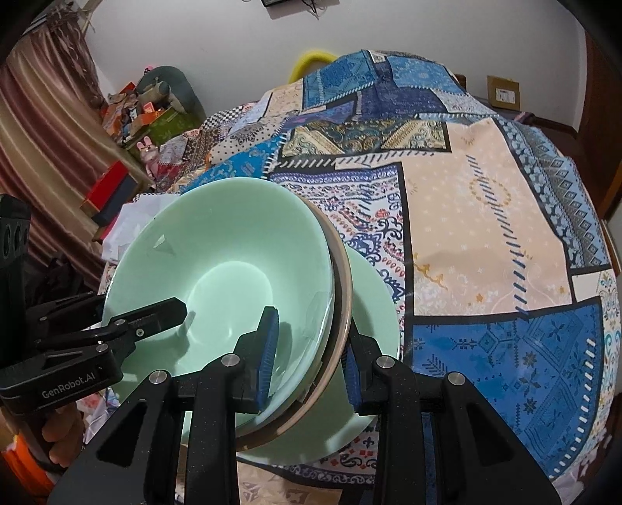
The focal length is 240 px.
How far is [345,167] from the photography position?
0.290m

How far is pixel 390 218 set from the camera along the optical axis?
21.3 cm

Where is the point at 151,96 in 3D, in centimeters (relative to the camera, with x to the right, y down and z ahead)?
(-109.5, -115.5, 116.1)

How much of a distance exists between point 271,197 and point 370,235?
4.47 inches

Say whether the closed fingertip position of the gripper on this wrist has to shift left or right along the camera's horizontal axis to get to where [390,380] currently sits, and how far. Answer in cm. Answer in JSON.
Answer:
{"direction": "right", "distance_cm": 2.6}

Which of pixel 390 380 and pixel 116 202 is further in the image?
pixel 116 202

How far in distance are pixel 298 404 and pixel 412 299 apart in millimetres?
131

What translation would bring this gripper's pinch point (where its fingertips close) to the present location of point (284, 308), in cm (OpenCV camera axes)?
(-1.2, -0.8, 0.4)

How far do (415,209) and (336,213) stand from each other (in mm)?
80

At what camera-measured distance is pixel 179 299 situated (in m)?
0.141

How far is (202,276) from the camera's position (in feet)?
0.534

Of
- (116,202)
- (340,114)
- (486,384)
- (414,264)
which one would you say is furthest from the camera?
(116,202)

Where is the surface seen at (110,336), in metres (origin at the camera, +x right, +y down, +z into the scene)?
(-0.099, 0.040, 0.088)

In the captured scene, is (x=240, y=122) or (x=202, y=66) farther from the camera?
(x=202, y=66)

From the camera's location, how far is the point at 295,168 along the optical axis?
1.023ft

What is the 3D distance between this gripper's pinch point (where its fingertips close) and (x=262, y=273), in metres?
0.044

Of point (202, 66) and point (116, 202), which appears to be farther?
point (202, 66)

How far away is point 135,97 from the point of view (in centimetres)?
114.3

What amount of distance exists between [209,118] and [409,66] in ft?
2.913

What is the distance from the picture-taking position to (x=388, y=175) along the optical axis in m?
0.255

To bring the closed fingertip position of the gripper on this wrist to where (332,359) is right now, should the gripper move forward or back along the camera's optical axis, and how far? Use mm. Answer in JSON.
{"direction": "back", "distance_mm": 45}

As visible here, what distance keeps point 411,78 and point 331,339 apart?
70.3cm

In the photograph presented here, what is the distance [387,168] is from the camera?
0.862ft

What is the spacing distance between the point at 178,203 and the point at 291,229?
0.275 ft

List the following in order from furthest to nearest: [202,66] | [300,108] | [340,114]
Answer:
1. [202,66]
2. [300,108]
3. [340,114]

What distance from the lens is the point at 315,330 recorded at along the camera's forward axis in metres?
0.084

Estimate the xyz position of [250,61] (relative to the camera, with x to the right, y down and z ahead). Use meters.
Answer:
(-0.350, -1.281, 1.149)
